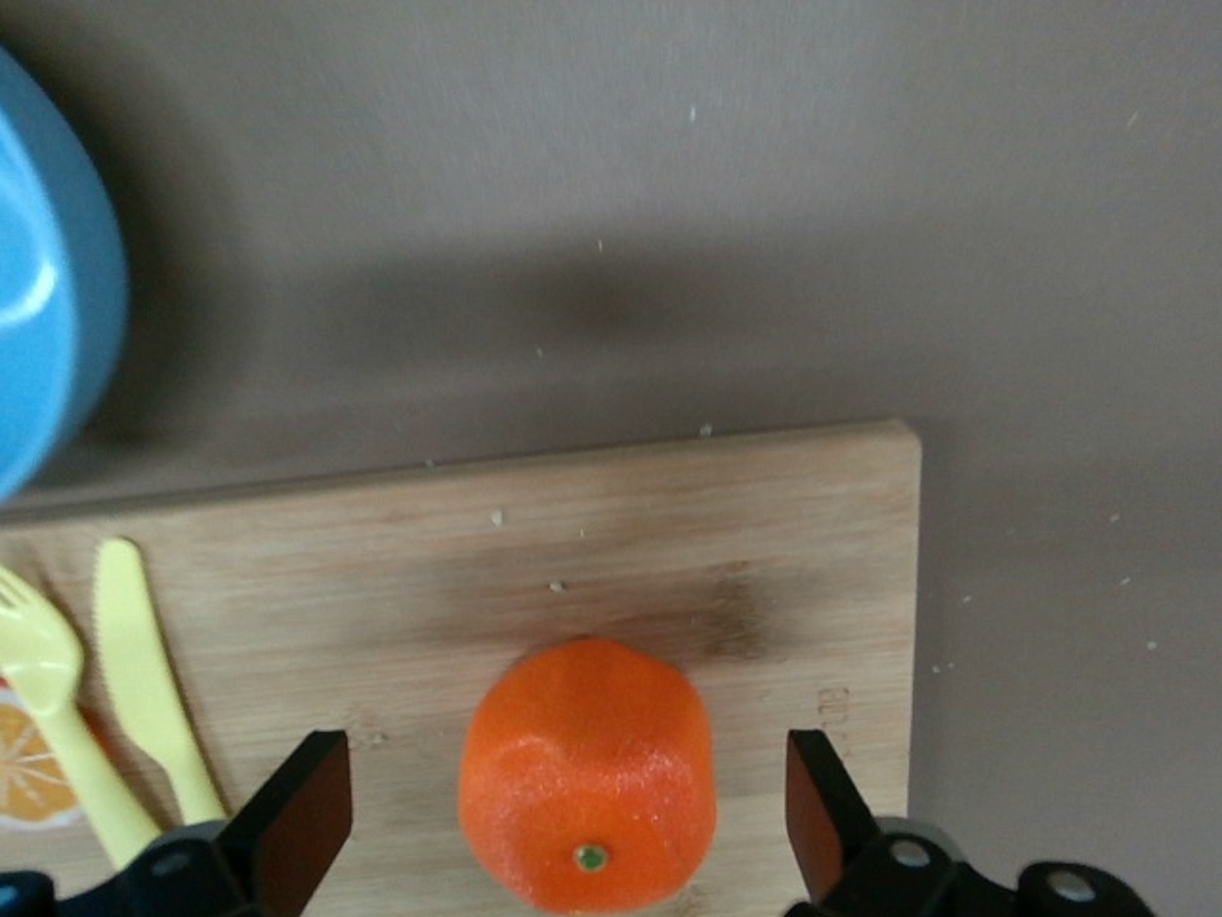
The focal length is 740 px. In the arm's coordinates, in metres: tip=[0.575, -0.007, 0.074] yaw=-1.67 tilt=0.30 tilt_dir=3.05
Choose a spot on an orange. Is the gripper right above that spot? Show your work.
Orange: at (589, 770)
Going straight down, the gripper lands at: (581, 594)
Gap right in the picture ~ 0.003 m
Gap up in the picture ~ -0.017 m
Picture right, in the arm's axes = (cos(yaw), sin(yaw)) = (cos(-1.67), sin(-1.67)) = (-0.099, -0.995)
Picture up, in the arm's axes = (-sin(yaw), cos(yaw)) = (0.995, -0.099)
Move = gap right * picture right + gap up * picture up = 0.003 * (-0.099, -0.995) + (-0.017) * (0.995, -0.099) = (-0.017, -0.001) m
Target = tip + move = (0.575, -0.007) + (-0.017, -0.001) = (0.558, -0.008) m
Length of the move = sqrt((-0.017)**2 + (-0.001)**2) = 0.017 m
Lined up (within 0.02 m)? 0.017 < 0.02, so yes
